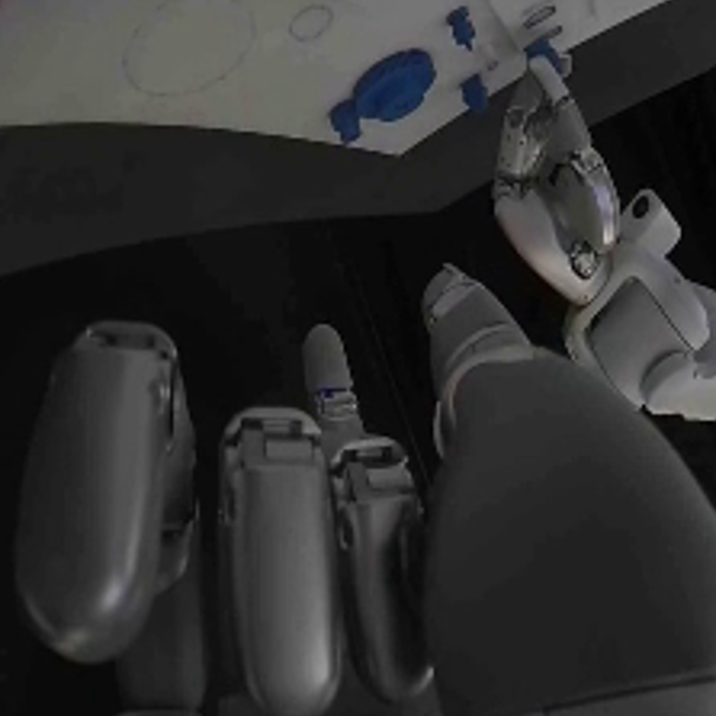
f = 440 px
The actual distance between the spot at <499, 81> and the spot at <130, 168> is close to thirteen inches.
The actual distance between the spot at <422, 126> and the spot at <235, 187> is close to seven inches.
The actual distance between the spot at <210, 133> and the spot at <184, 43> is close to three inches.
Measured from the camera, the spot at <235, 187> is fourteen inches away.
